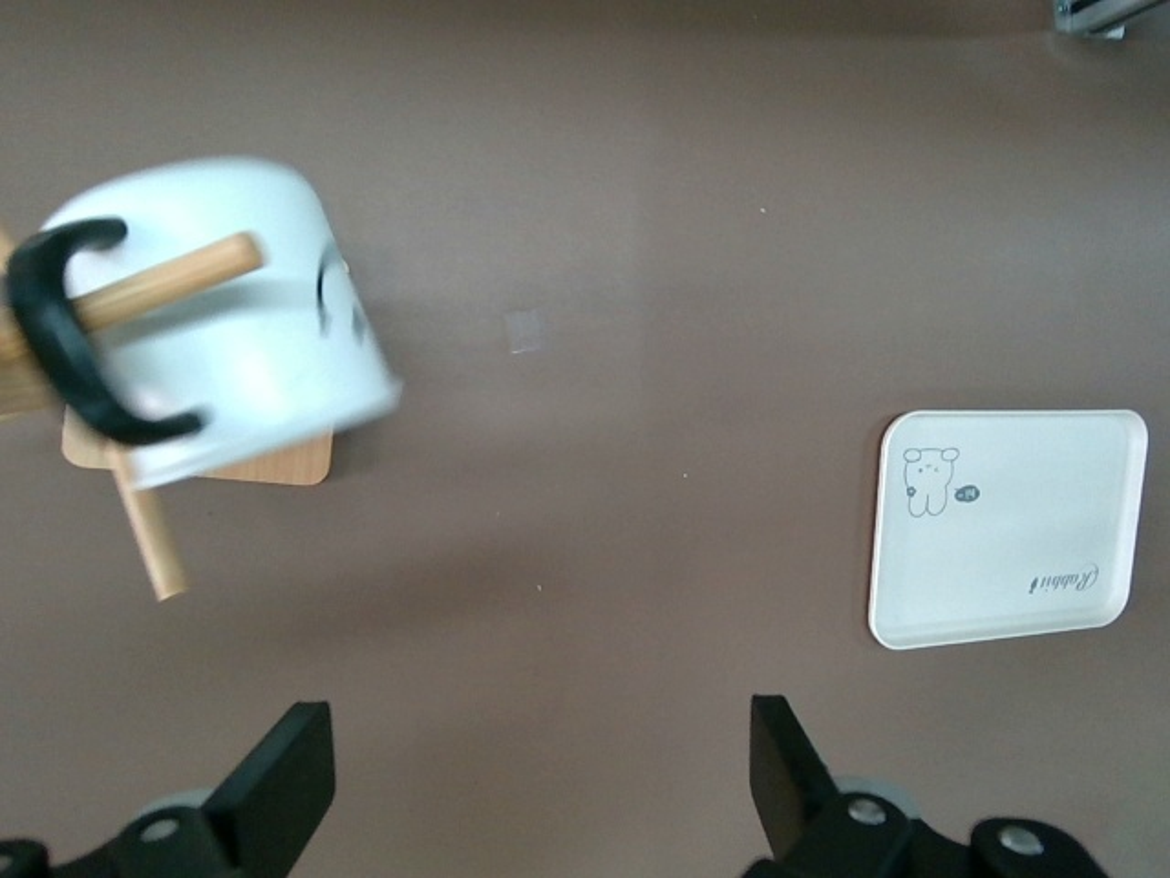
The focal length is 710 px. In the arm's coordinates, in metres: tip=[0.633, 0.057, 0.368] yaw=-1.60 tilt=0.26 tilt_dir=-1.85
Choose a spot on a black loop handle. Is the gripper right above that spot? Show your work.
Black loop handle: pixel (42, 310)
Spot straight below the gripper: (450, 459)
Error right in the image ≈ -0.113 m
Error up in the image ≈ 0.097 m
Image right, in the arm's axes = (cos(yaw), sin(yaw)) = (cos(-1.60), sin(-1.60)) = (-0.029, -1.000)
Image up, in the arm's axes = (-sin(yaw), cos(yaw)) = (1.000, -0.029)
Move = error right × image right + error up × image up = -0.113 × (-0.029, -1.000) + 0.097 × (1.000, -0.029) = (0.100, 0.110) m
Target = tip + move = (0.633, 0.057) + (0.100, 0.110) = (0.733, 0.167) m
Distance to move = √(0.100² + 0.110²) = 0.149 m
Lined up (within 0.02 m)? 0.149 ≥ 0.02, so no
